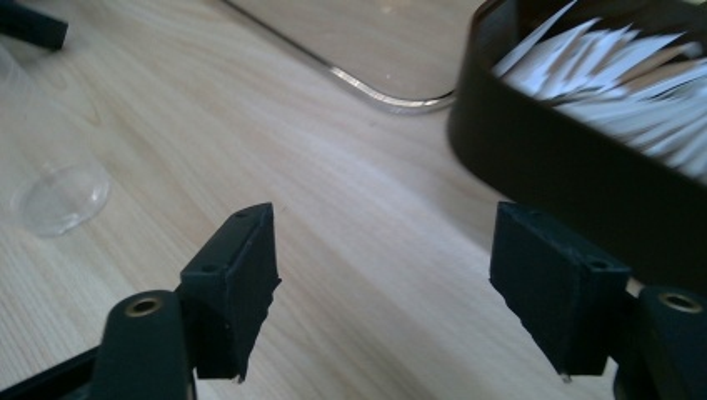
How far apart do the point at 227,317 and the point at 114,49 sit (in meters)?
0.28

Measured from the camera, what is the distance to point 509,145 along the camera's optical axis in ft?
0.53

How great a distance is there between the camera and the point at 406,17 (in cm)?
27.0

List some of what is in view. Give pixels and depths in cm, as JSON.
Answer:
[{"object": "dark box", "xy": [569, 167], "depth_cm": 14.4}, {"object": "cup", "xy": [60, 195], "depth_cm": 19.5}]

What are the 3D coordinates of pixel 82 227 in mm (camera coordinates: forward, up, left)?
(186, -14, 140)

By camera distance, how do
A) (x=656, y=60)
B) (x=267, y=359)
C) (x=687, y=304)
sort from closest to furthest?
1. (x=687, y=304)
2. (x=267, y=359)
3. (x=656, y=60)

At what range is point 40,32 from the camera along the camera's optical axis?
24.9 cm

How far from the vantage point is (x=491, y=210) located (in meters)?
0.18

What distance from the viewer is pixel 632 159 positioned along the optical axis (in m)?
0.12

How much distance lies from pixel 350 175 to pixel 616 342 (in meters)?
0.14

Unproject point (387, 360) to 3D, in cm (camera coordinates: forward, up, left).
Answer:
(14.9, -6.6, -1.4)

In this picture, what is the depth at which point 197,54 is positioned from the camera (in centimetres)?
25.7

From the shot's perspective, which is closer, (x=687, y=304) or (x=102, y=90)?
(x=687, y=304)

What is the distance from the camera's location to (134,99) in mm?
235

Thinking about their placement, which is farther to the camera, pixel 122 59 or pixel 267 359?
pixel 122 59

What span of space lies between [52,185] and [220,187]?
9.5 centimetres

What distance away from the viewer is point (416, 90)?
23.0 centimetres

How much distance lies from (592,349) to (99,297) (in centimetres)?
19.2
